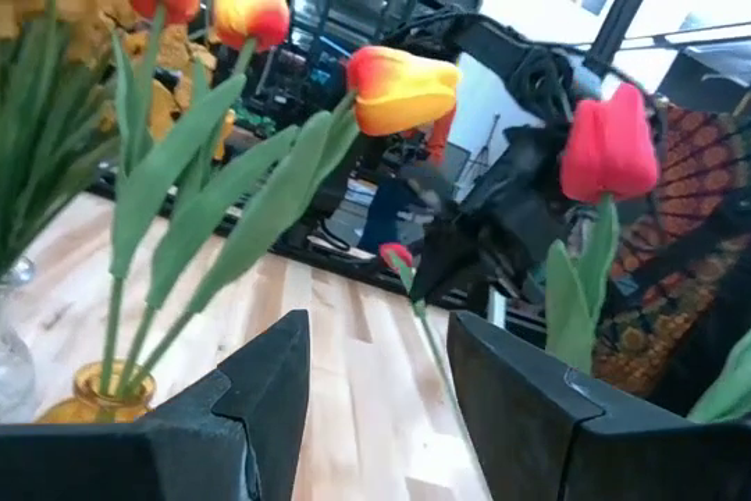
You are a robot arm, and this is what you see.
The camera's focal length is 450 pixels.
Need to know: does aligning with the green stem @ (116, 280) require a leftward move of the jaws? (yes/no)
Yes
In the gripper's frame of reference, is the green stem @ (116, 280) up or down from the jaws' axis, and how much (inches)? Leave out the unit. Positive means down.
1.0
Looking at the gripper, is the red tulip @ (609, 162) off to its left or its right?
right
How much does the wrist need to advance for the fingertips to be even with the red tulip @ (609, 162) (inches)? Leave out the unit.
2.8
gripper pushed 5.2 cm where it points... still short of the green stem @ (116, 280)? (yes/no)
Yes
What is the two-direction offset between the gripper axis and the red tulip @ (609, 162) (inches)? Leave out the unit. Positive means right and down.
3.5, -1.2
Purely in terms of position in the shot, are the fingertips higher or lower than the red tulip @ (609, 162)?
Lower
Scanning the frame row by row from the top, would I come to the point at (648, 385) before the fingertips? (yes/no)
No
